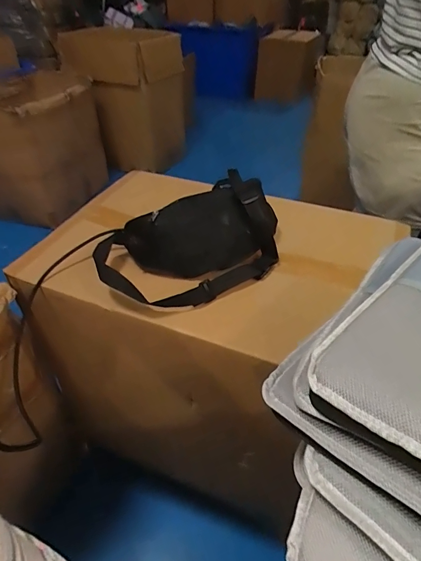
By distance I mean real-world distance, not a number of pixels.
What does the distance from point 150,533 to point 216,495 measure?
0.19 m

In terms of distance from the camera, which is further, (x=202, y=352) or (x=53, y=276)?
(x=53, y=276)

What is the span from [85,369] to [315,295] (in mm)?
444

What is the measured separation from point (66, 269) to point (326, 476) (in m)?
0.50

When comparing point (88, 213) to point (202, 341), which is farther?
point (88, 213)

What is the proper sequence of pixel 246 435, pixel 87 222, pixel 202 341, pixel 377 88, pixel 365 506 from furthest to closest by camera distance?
pixel 377 88
pixel 87 222
pixel 246 435
pixel 202 341
pixel 365 506

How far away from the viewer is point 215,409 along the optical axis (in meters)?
0.57

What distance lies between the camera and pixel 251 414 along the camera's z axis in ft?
1.72

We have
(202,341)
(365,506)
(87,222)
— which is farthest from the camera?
(87,222)

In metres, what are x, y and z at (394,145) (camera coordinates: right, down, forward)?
(0.420, -0.308, 0.866)

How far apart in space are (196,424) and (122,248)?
12.65 inches

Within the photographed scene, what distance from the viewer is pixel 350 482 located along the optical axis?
265 mm

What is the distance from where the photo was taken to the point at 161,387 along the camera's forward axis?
63.6cm

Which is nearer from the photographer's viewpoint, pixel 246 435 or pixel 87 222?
pixel 246 435

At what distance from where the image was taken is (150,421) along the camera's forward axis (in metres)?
0.74

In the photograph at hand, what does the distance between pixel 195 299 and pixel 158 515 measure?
67.1 cm

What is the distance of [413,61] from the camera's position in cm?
77.3

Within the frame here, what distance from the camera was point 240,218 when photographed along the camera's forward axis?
1.926 feet

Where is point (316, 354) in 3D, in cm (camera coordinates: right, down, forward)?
(8.2, 5.7, 29.5)

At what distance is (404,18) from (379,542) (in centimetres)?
90.2

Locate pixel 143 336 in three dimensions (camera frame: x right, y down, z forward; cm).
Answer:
(-9.7, 8.2, 55.1)

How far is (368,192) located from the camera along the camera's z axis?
3.125ft

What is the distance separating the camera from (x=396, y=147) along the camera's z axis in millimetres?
868
